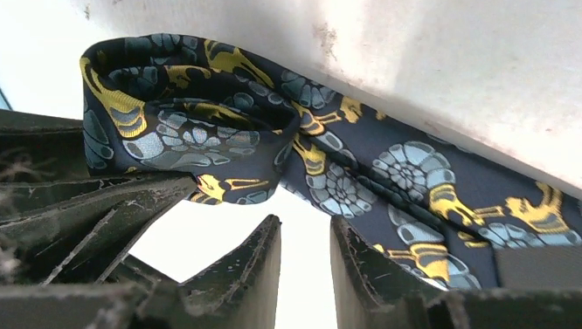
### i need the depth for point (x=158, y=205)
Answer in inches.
6.9 inches

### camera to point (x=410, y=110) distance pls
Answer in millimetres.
152 millimetres

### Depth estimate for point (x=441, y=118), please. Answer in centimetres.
14.6 centimetres

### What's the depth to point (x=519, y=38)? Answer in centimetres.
11.9 centimetres

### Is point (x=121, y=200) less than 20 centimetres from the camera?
yep

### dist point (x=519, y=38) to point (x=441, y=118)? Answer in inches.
1.5 inches

